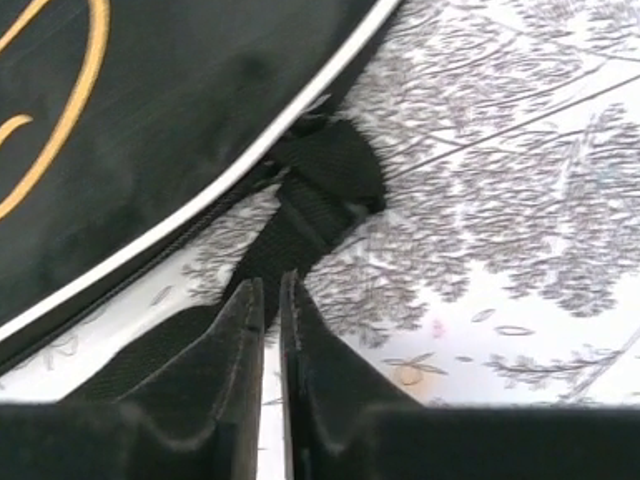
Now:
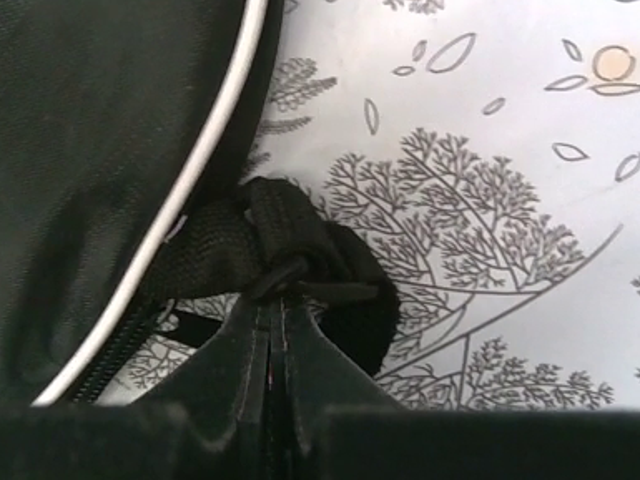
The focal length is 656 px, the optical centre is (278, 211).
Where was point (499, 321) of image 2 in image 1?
[626, 86]
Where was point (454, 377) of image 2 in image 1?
[576, 135]
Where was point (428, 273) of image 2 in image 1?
[573, 34]
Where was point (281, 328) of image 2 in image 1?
on the gripper
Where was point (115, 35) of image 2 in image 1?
out of view
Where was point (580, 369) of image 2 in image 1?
out of view
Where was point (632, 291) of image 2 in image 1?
out of view
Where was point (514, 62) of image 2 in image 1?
out of view
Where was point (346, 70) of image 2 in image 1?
out of view
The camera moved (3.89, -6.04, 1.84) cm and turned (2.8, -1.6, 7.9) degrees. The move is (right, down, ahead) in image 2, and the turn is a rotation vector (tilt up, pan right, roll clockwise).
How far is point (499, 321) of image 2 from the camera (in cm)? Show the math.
Match in image 1: (626, 86)
Lens distortion: small
With the camera's turn undone = (626, 86) rotated by (-2.8, 1.6, -7.9) degrees = (628, 69)
Parallax in y = 69 - 321 = -252 px
Pixels from centre = 69 - 211 = -142 px
Depth = (focal length * move down - pixels from centre * move ahead) / parallax = (656 * (-6.04) - (-142) * 1.84) / (-252) = (-3962.24 - (-261.28)) / (-252) = -3700.96 / (-252) = 14.7 cm
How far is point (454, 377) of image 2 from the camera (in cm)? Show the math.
Match in image 1: (576, 135)
Lens distortion: small
With the camera's turn undone = (576, 135) rotated by (-2.8, 1.6, -7.9) degrees = (585, 125)
Parallax in y = 125 - 377 = -252 px
Pixels from centre = 125 - 211 = -86 px
Depth = (focal length * move down - pixels from centre * move ahead) / parallax = (656 * (-6.04) - (-86) * 1.84) / (-252) = (-3962.24 - (-158.24)) / (-252) = -3804 / (-252) = 15.1 cm
